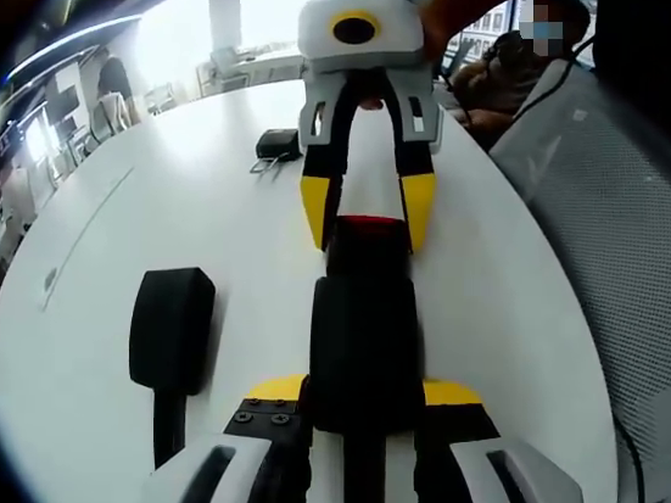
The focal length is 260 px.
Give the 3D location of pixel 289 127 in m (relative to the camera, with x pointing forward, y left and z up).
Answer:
(0.343, 0.071, 0.181)

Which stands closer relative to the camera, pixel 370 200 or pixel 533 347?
pixel 533 347

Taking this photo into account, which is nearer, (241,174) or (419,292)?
(419,292)

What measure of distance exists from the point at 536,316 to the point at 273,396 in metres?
0.166

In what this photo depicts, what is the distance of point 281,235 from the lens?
193 millimetres

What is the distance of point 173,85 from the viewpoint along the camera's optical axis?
263.0 cm

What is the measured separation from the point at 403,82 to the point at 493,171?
0.578 ft

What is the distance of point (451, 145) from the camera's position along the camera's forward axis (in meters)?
0.290

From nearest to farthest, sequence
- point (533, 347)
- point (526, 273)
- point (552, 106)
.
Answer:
point (533, 347)
point (526, 273)
point (552, 106)

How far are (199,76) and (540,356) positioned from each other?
4.412 m

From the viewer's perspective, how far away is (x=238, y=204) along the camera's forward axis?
22.5 cm

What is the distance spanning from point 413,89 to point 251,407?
0.633 ft

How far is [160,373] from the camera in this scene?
0.337 feet

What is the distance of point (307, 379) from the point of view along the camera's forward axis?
10.2cm

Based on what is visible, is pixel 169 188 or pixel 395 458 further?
pixel 169 188

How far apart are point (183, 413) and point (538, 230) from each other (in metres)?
0.308

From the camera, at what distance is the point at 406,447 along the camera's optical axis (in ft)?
0.310

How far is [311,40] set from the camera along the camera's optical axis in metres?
0.124

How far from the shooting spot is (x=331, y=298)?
11.6cm

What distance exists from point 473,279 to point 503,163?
207 millimetres

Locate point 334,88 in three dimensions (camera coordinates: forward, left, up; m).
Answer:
(0.155, 0.004, 0.114)

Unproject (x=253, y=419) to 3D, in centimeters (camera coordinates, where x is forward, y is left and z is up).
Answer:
(6.8, 2.8, -5.4)

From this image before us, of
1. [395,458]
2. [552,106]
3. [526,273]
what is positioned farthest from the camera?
[552,106]
